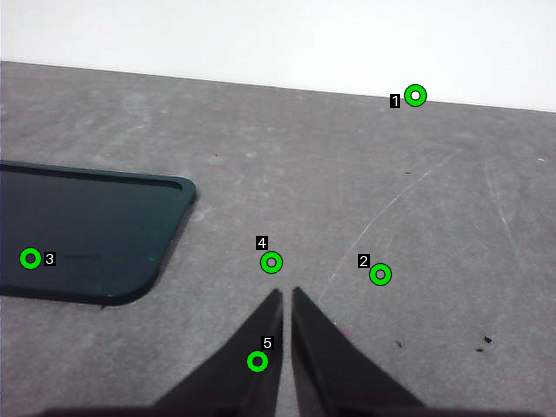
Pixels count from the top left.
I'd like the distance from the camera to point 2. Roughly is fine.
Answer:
About 12 inches.
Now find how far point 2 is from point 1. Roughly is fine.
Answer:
About 19 inches.
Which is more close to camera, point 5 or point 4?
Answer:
Point 5.
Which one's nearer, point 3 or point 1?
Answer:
Point 3.
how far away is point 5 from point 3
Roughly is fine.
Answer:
About 11 inches.
